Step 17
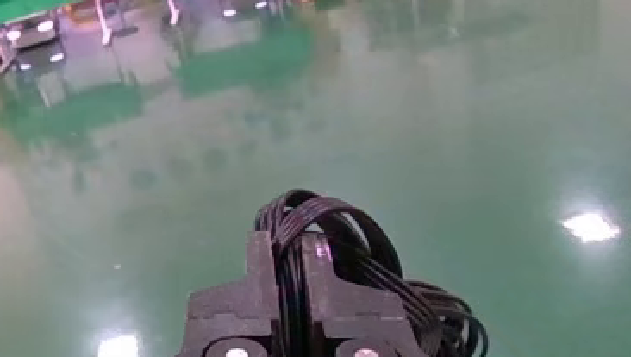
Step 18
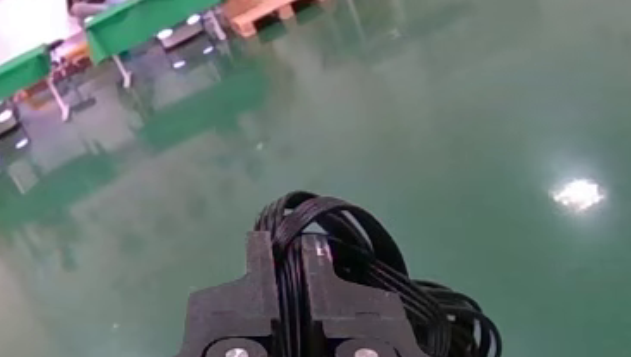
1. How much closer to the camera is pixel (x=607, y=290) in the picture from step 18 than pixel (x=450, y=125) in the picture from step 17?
4.8ft
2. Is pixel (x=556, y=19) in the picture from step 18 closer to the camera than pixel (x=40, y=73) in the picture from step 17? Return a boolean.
true
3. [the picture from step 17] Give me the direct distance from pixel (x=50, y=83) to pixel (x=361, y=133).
9.0ft
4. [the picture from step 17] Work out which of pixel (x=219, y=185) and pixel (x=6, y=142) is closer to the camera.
pixel (x=219, y=185)
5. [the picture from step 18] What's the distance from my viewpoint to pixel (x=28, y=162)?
17.3ft
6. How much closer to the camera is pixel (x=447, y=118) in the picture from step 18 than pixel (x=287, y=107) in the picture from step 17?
2.1ft
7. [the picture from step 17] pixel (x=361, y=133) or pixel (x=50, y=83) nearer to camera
pixel (x=361, y=133)
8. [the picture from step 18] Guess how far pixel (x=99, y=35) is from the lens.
19.8ft
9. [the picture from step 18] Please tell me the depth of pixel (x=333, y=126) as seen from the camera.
12.3ft
